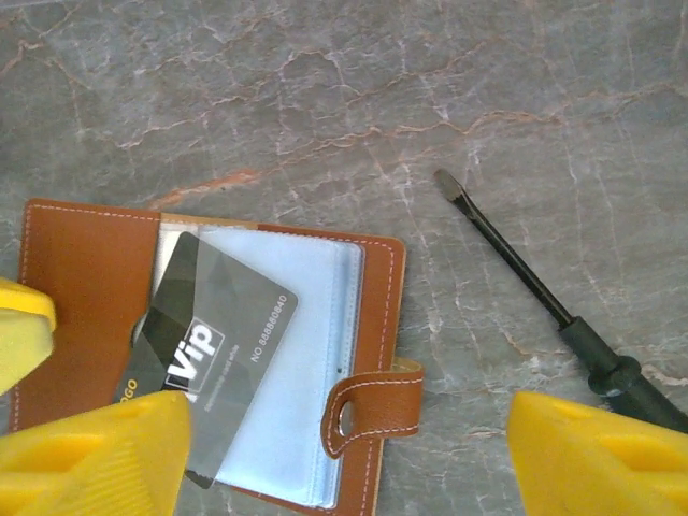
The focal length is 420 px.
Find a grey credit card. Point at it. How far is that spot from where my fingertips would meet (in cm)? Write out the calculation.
Where the fingertips would meet: pixel (350, 412), depth ≈ 9.3 cm
Grey credit card: pixel (218, 317), depth ≈ 15.7 cm
Ahead = object depth - fingertip depth = 15.7 - 9.3 = 6.4 cm
Right of the fingertips ≈ -4.9 cm
Down from the fingertips ≈ -1.2 cm
Total distance = √(ahead² + right² + down²) = √(6.4² + (-4.9)² + (-1.2)²) = 8.1 cm
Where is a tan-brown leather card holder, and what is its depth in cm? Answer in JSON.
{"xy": [87, 253], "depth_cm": 17.4}
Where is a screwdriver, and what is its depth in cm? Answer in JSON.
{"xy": [617, 381], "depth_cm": 12.3}
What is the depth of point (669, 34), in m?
0.13
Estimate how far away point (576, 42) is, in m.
0.14
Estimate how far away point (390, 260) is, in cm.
14.5
